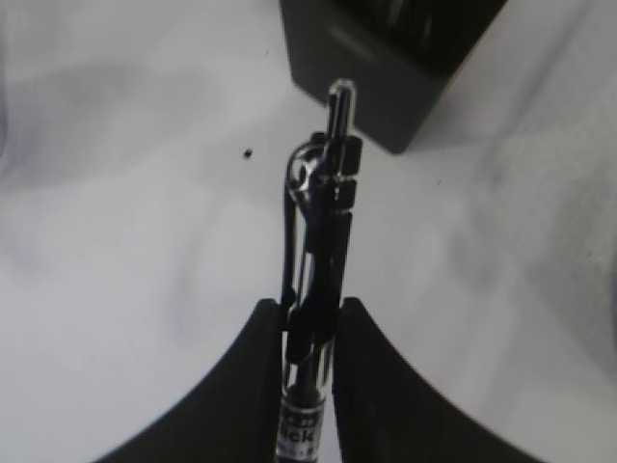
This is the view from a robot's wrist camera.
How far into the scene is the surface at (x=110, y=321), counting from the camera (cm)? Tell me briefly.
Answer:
Around 25.4 cm.
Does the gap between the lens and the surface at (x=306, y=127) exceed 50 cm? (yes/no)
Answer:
No
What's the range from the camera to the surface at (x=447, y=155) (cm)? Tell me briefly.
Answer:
Looks like 25.5 cm.
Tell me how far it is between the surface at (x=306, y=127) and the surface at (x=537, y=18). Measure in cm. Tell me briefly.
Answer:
Best guess: 13.9 cm.
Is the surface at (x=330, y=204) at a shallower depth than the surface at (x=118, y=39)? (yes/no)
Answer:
Yes
